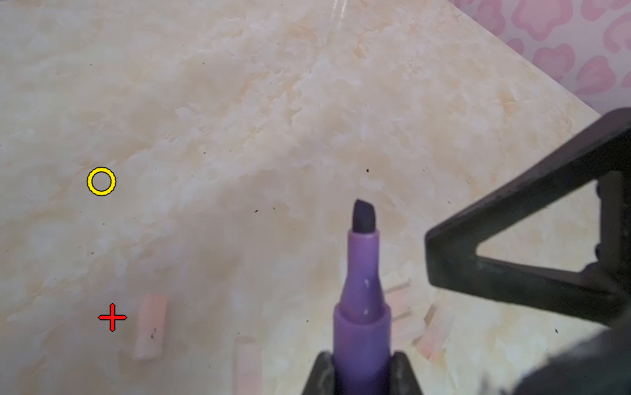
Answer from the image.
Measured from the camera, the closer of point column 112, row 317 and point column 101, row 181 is point column 112, row 317.
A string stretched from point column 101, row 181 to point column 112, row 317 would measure 10.3 cm.
